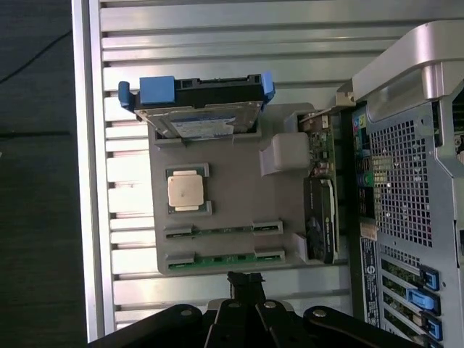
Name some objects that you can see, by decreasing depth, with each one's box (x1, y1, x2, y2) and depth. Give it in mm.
- green RAM stick: [168, 254, 281, 270], 349 mm
- silver computer case: [352, 21, 464, 347], 245 mm

